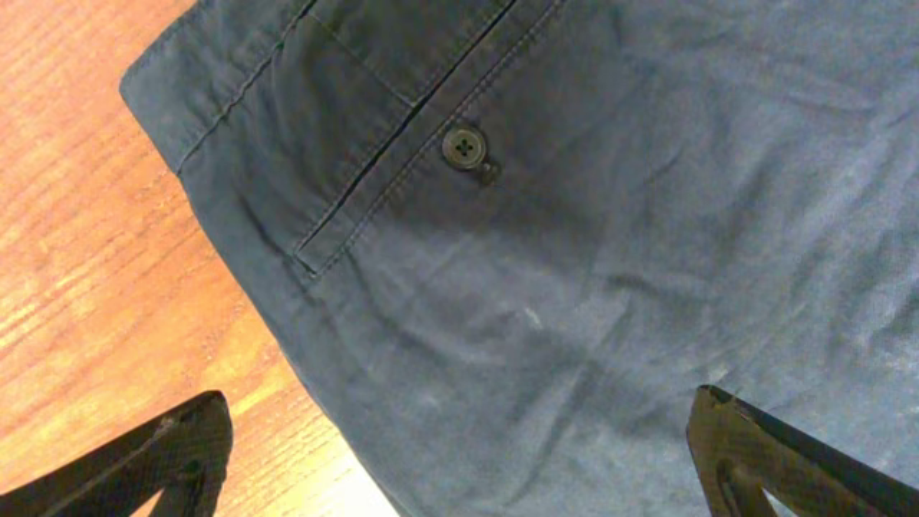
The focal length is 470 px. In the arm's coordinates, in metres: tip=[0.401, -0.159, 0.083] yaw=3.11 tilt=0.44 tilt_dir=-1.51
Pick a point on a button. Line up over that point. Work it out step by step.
Button: pixel (464, 150)
Going straight down, the gripper lands at: (464, 356)
Error right in the image ≈ 0.000 m
Error up in the image ≈ 0.073 m
Image right, in the arm's axes = (cos(yaw), sin(yaw)) = (cos(3.11), sin(3.11)) = (-1.000, 0.032)
Image up, in the arm's axes = (-sin(yaw), cos(yaw)) = (-0.032, -1.000)
Move = error right · image right + error up · image up = 0.000 · (-1.000, 0.032) + 0.073 · (-0.032, -1.000) = (-0.002, -0.073) m
Target = tip + move = (0.401, -0.159) + (-0.002, -0.073) = (0.399, -0.232) m
Distance to move = √((-0.002)² + (-0.073)²) = 0.073 m
Already lined up (within 0.02 m)? 0.073 ≥ 0.02, so no
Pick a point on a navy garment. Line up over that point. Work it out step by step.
Navy garment: pixel (506, 318)
Going straight down, the gripper lands at: (464, 356)
Error right in the image ≈ 0.015 m
Error up in the image ≈ 0.013 m
Image right, in the arm's axes = (cos(yaw), sin(yaw)) = (cos(3.11), sin(3.11)) = (-1.000, 0.032)
Image up, in the arm's axes = (-sin(yaw), cos(yaw)) = (-0.032, -1.000)
Move = error right · image right + error up · image up = 0.015 · (-1.000, 0.032) + 0.013 · (-0.032, -1.000) = (-0.015, -0.013) m
Target = tip + move = (0.401, -0.159) + (-0.015, -0.013) = (0.386, -0.172) m
Distance to move = √((-0.015)² + (-0.013)²) = 0.01985 m
Already lined up (within 0.02 m)? 0.01985 < 0.02, so yes
